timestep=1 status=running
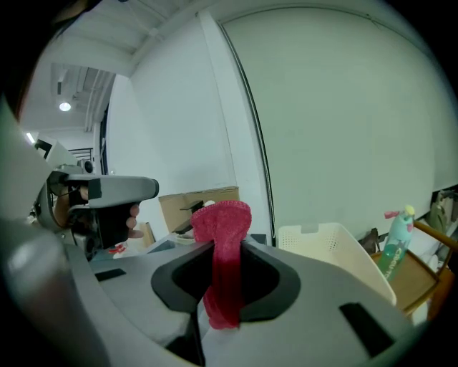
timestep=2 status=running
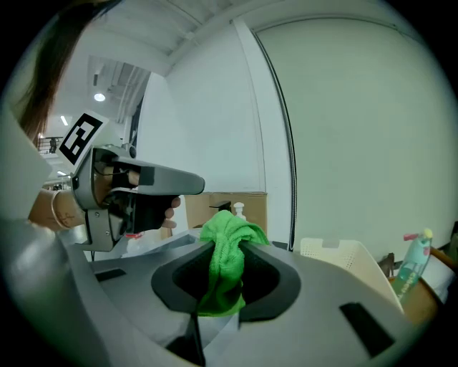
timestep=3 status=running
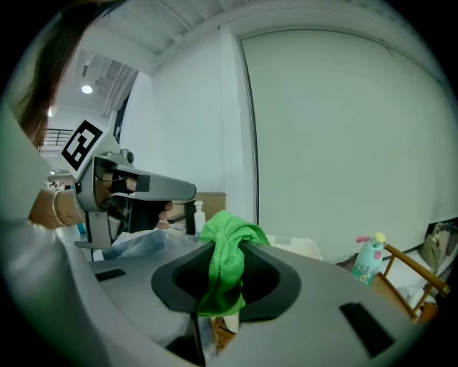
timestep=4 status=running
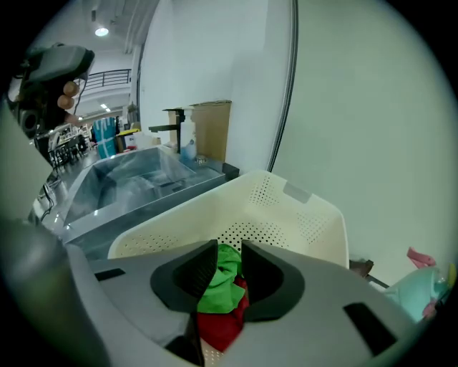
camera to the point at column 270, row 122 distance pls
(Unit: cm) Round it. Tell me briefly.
35 cm.

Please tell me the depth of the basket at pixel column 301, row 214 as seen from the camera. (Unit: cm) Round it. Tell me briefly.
About 26 cm.

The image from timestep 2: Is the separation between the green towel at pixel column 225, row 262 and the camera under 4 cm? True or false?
false

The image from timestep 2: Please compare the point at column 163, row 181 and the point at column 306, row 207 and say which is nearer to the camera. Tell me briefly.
It looks like the point at column 163, row 181 is nearer.

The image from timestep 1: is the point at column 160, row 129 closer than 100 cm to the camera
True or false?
true

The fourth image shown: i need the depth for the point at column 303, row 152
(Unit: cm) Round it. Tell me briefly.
About 38 cm from the camera.

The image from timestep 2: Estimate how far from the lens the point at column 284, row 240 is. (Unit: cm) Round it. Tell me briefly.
The point at column 284, row 240 sits about 40 cm away.

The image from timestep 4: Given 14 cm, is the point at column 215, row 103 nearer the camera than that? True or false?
false

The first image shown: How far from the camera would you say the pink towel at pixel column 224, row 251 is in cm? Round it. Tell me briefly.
Around 9 cm.

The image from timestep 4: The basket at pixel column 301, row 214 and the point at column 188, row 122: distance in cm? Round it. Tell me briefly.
Estimated: 42 cm.

